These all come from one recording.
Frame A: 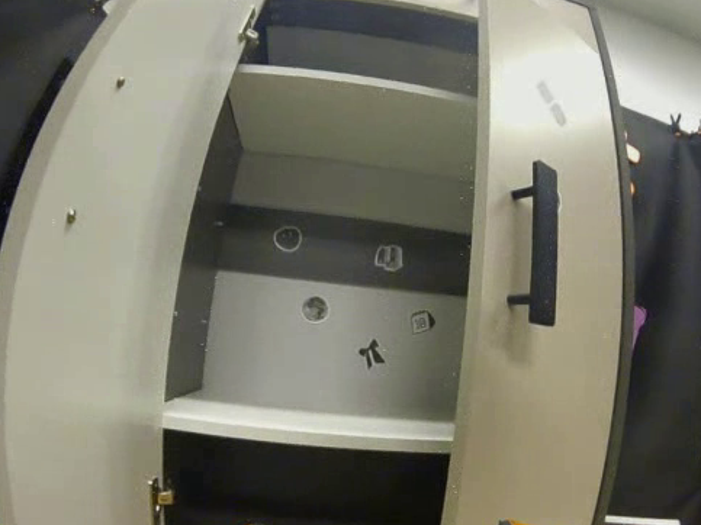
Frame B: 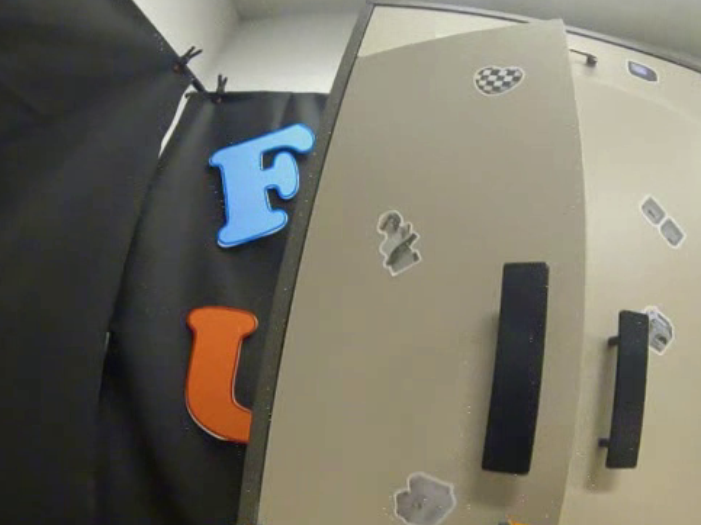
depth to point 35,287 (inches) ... 28.0
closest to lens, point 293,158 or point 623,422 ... point 623,422
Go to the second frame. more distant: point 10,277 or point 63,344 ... point 63,344
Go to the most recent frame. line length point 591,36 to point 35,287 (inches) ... 39.8
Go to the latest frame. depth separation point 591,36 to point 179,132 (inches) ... 25.0
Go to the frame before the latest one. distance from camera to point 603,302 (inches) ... 17.2
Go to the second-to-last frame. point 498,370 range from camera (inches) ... 13.7
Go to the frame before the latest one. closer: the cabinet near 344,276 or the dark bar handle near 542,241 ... dark bar handle
